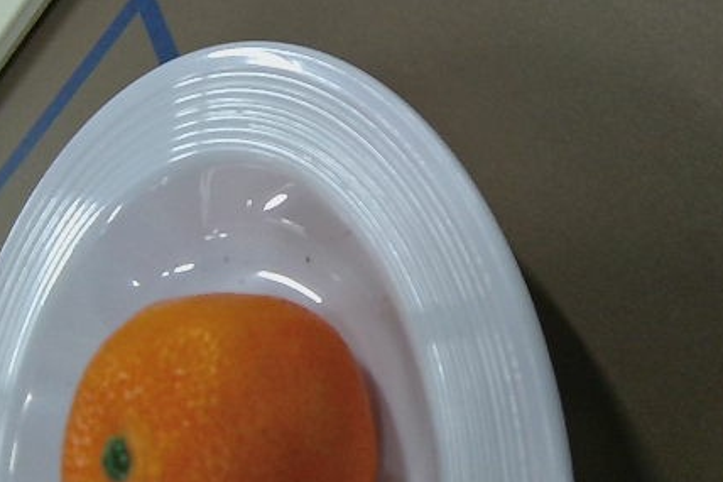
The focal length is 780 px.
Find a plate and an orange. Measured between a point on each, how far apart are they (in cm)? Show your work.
Plate: pixel (249, 166), depth ~ 20.3 cm
Orange: pixel (222, 420), depth ~ 14.4 cm
Difference in the image plane ~ 4.4 cm
Depth difference = 20.3 - 14.4 = 5.9 cm
Total distance = sqrt(difference in the image plane**2 + depth difference**2) = sqrt(4.4**2 + 5.9**2) = 7.4 cm
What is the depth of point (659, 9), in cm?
17.8
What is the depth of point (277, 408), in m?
0.149
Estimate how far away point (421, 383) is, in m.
0.155
